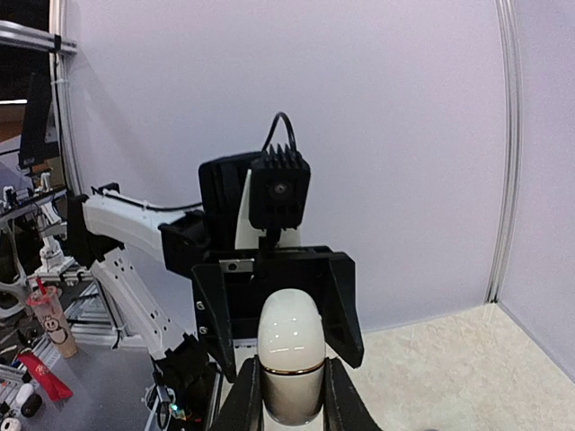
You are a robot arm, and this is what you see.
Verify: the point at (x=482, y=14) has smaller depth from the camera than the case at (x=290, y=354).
No.
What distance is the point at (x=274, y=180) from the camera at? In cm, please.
Around 18.3 cm.
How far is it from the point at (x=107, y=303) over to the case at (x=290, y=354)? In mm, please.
Around 773 mm.
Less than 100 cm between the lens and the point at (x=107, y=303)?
Yes.
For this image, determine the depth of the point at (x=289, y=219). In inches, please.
Around 8.0 in.
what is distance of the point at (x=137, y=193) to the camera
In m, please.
Around 0.599 m.
